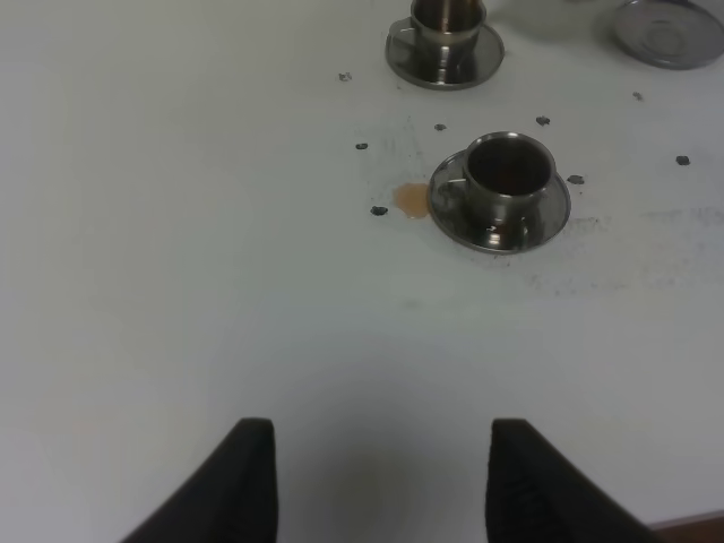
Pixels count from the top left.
How much farther forward along the gripper's pointing direction is the spill seen at (411, 197) than the fingertips?
34.4 centimeters

Horizontal alignment with the spill seen at (411, 197) requires moving which way, left or right?
right

